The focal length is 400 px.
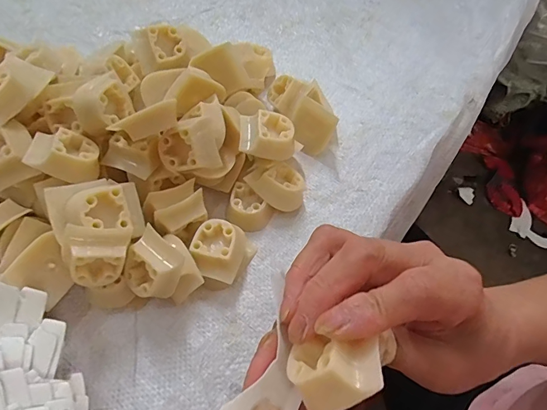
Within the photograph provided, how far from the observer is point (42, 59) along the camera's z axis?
30.6cm

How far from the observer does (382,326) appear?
152 millimetres

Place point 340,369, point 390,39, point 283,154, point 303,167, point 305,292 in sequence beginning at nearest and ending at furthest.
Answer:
point 340,369 < point 305,292 < point 283,154 < point 303,167 < point 390,39

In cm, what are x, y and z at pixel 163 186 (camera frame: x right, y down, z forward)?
(-8.6, -1.5, 31.3)

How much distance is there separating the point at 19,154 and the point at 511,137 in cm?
130.5

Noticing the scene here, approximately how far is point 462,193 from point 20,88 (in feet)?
3.781

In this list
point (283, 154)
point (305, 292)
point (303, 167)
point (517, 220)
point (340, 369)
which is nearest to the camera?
point (340, 369)

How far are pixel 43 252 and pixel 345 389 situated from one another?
218 mm

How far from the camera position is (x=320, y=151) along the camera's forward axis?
14.11 inches

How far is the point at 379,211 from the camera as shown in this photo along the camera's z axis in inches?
13.14

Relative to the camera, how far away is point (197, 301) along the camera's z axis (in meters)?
0.294

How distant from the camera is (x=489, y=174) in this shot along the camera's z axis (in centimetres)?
120.9

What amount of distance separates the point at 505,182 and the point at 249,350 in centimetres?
117.8

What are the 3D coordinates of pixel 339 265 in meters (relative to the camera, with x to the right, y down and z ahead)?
(0.028, 0.026, 0.169)

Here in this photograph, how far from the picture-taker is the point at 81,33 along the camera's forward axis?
447 millimetres

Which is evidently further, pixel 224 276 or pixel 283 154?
pixel 283 154

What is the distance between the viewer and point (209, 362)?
0.272 metres

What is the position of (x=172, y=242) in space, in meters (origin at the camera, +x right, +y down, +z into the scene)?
(-0.072, 0.026, 0.283)

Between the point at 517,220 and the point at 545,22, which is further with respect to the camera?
the point at 517,220

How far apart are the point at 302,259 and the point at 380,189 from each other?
175mm

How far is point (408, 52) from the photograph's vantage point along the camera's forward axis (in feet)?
1.409

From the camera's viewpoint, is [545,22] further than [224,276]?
Yes

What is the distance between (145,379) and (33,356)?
71mm
